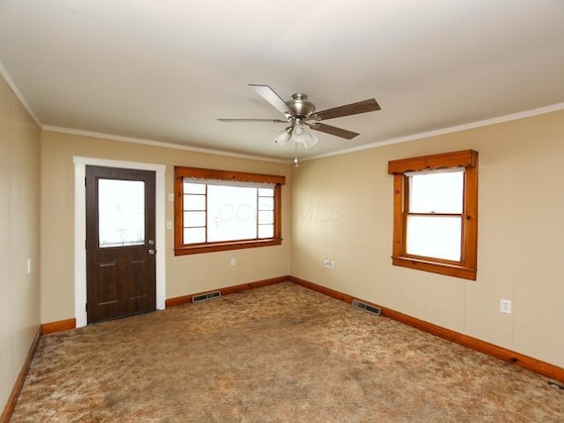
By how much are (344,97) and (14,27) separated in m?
2.14

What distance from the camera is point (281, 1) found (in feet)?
4.27

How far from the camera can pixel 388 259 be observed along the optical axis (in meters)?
4.00

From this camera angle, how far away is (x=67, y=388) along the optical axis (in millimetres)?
2327

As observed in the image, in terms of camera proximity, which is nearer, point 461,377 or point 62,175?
point 461,377

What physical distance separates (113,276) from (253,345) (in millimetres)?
2125

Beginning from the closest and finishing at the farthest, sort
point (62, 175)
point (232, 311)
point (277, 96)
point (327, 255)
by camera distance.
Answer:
point (277, 96) → point (62, 175) → point (232, 311) → point (327, 255)

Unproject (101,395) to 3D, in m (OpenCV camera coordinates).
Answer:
(-1.43, 1.46, 2.25)

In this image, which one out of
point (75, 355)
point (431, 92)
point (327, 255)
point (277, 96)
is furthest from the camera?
point (327, 255)

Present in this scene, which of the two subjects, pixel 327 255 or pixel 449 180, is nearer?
pixel 449 180

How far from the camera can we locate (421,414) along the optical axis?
210 cm

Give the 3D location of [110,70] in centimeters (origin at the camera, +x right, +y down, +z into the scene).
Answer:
(-118, -97, 196)

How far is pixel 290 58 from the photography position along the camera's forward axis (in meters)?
1.79

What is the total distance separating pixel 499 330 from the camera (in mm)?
2949

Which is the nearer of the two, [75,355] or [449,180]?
[75,355]

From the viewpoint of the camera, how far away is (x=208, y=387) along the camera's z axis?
7.80 ft

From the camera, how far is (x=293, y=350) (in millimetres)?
3021

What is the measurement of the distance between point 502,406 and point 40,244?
15.5 ft

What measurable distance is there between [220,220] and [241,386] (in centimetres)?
291

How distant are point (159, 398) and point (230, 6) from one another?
8.82ft

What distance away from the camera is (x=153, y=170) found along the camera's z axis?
408 cm

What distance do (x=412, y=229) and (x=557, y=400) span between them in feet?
6.68

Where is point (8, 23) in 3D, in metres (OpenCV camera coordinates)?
(-1.40, -0.97, 1.45)
